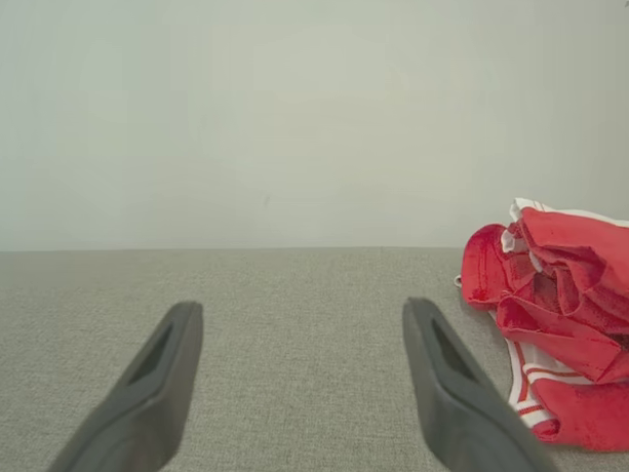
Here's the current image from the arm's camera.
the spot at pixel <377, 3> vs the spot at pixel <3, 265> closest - The spot at pixel <3, 265>
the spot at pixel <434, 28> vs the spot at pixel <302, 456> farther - The spot at pixel <434, 28>
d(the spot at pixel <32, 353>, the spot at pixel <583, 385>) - 33cm
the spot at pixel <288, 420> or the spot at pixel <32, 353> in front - The spot at pixel <288, 420>
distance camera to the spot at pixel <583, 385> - 25cm
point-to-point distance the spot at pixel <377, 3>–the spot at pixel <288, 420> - 45cm
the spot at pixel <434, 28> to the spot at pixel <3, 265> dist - 48cm
